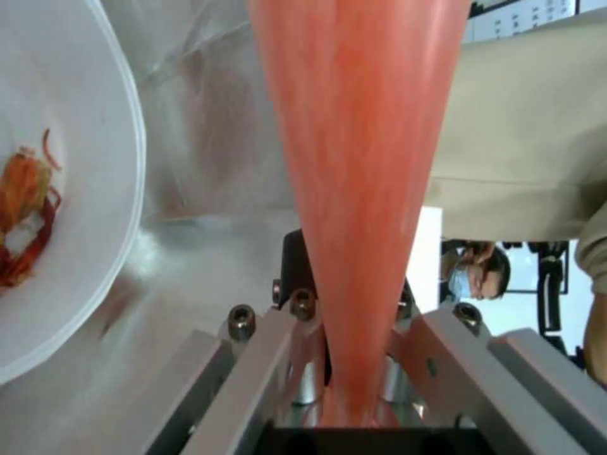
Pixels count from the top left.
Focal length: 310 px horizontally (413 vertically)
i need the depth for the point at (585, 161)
49.0 cm.
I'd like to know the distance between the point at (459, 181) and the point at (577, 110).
18.4 cm.
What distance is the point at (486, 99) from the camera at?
52.8 cm.
